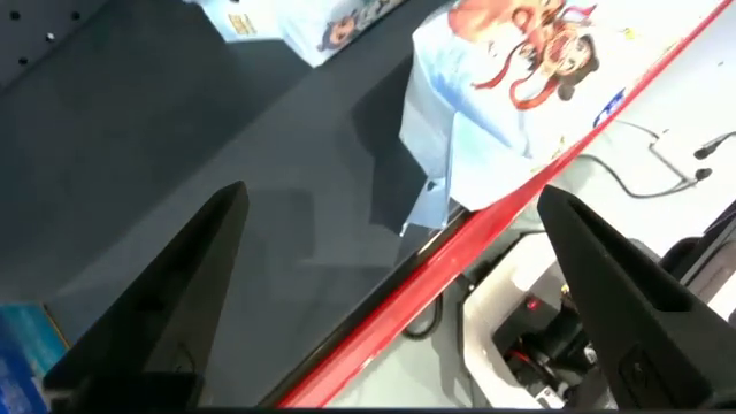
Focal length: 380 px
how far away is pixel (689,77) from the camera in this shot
108.8 centimetres
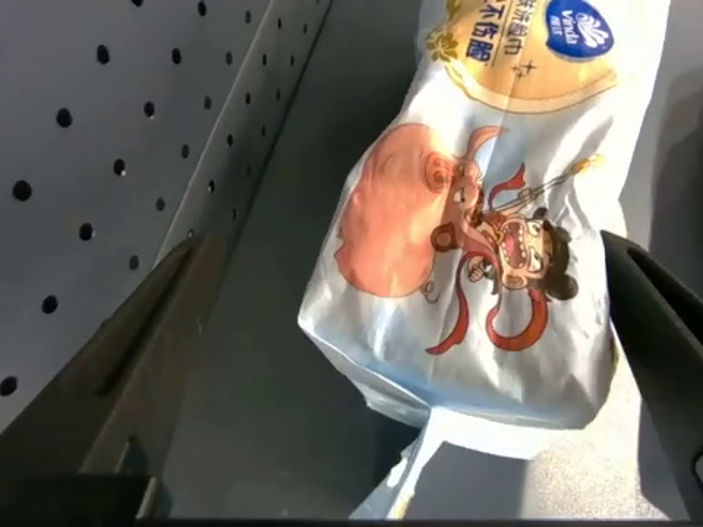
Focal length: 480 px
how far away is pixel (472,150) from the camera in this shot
11.7 centimetres
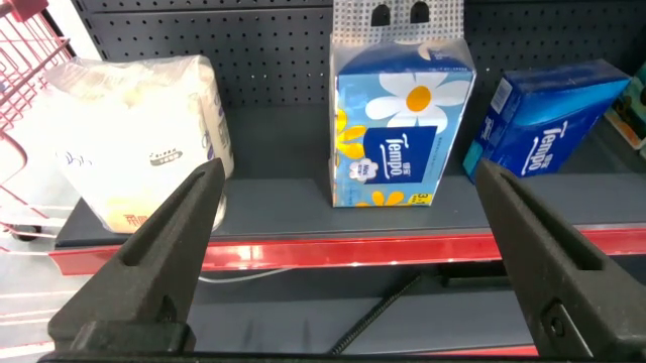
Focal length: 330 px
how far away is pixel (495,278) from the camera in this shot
76.5 centimetres
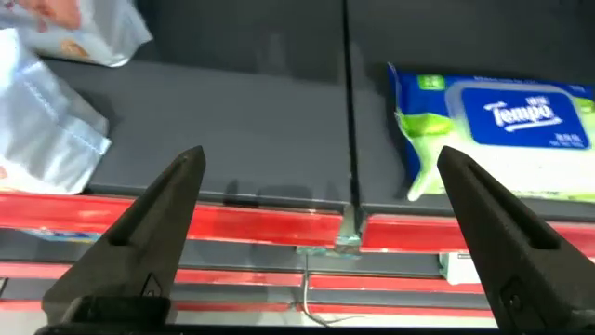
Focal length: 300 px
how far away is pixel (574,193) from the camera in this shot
25.0 centimetres
